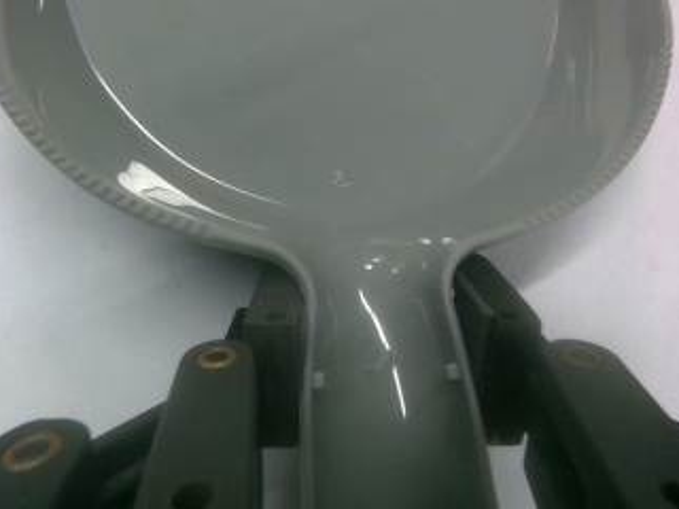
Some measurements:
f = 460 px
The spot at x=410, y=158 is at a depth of 0.120 m.
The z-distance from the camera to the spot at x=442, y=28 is 0.141 m.
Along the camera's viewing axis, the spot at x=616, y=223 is 0.132 m out.
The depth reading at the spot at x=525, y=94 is 0.137 m.
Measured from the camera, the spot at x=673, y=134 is 0.145 m away.
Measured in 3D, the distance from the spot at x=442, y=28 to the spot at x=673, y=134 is 0.080 m.
